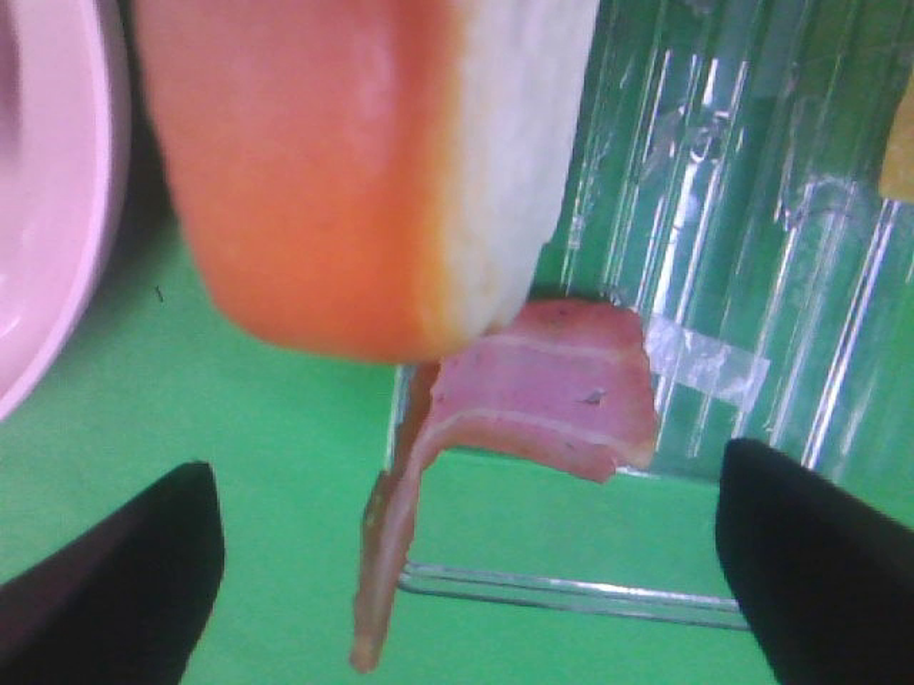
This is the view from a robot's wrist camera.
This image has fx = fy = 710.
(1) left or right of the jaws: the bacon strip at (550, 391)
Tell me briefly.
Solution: Right, as far as I can tell.
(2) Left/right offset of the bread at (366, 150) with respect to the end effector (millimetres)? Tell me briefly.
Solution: 7 mm to the left to line up with the bread at (366, 150).
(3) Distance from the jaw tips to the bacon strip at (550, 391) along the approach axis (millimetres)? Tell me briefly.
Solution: 68 mm forward.
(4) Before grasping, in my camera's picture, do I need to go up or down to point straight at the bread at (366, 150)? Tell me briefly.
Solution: Should be up.
